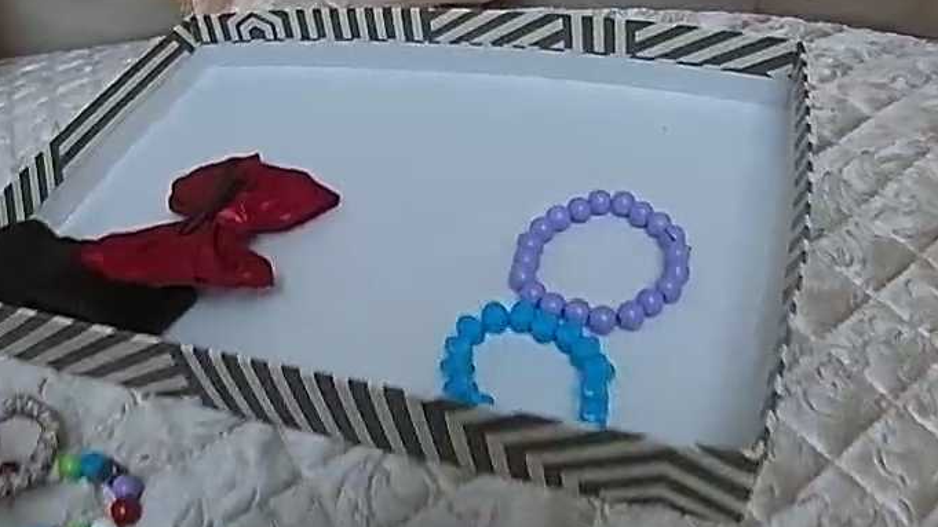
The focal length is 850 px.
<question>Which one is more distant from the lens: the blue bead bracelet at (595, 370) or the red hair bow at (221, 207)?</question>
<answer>the red hair bow</answer>
